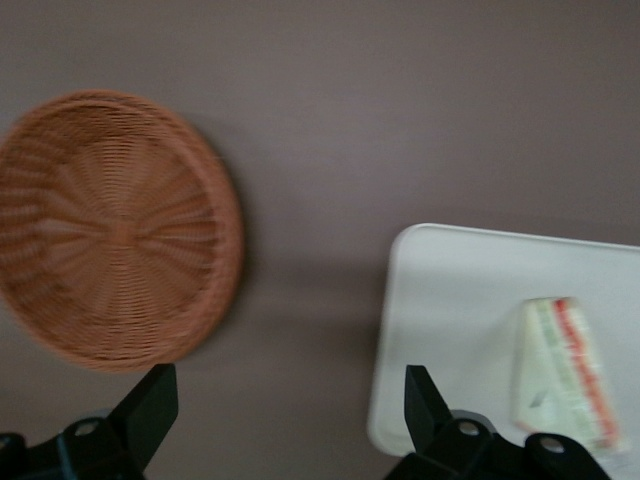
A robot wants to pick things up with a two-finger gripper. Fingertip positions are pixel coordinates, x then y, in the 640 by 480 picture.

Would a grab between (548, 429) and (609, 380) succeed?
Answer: Yes

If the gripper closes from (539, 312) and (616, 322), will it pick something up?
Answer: No

